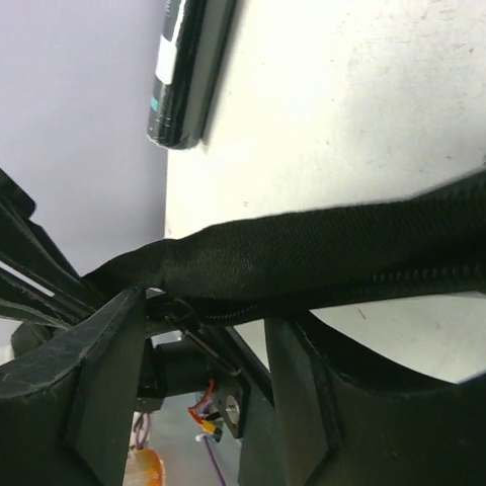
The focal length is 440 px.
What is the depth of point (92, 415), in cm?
7.3
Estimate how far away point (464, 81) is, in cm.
20.9
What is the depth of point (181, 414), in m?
0.681
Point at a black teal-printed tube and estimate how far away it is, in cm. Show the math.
Position in the image: (187, 71)
Endpoints: (156, 67), (217, 76)
Apparent size = sqrt((217 - 156)^2 + (76 - 67)^2) = 62 px
True size ≈ 6.5 cm
Distance = focal length * true size / apparent size = 440 * 6.5 / 62 = 46.1 cm
